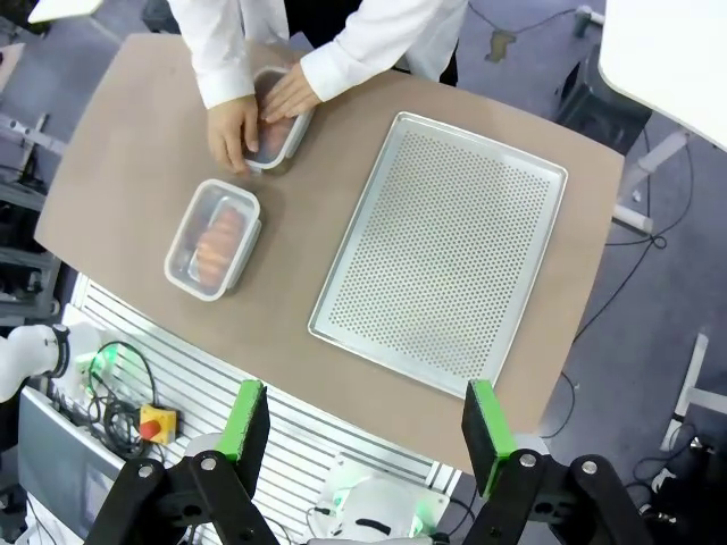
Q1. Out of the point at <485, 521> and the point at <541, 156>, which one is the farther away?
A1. the point at <541, 156>

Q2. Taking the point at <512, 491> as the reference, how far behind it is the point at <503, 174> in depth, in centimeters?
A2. 55.5 centimetres

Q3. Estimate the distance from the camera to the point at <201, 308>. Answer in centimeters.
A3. 70.3 centimetres

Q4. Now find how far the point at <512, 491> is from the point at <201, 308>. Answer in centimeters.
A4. 70.3 centimetres

